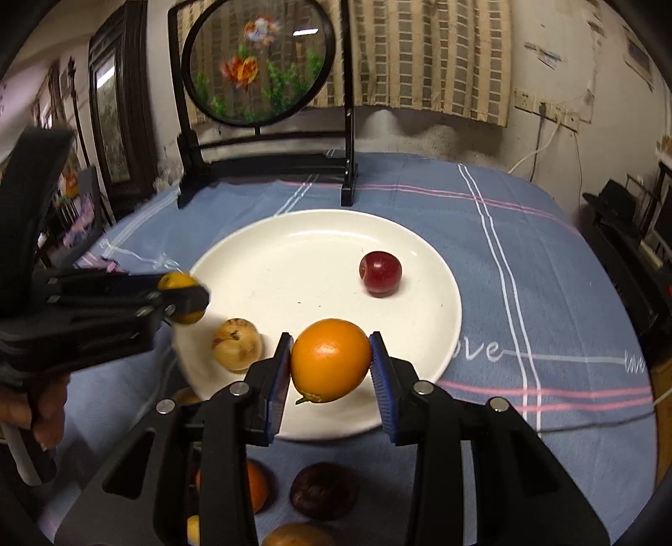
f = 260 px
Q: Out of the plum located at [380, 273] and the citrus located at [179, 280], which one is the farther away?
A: the plum
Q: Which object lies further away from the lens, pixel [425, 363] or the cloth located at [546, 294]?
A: the cloth located at [546, 294]
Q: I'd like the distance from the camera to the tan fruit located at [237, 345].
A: 17.3 cm
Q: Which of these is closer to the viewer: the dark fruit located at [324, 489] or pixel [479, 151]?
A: the dark fruit located at [324, 489]
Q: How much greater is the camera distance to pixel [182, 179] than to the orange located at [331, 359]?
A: 34.7 cm
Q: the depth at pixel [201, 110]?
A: 38.0 cm
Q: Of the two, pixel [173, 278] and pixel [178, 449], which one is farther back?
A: pixel [173, 278]
